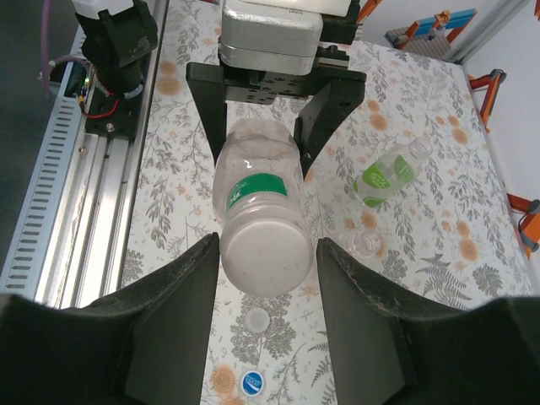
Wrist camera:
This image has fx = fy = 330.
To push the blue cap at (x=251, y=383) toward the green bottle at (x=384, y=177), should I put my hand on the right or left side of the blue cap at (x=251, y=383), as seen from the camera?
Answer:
left
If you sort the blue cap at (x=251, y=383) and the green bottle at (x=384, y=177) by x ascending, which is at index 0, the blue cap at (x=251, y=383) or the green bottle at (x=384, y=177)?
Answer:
the blue cap
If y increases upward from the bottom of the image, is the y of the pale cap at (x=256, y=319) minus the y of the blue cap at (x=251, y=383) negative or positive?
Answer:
positive
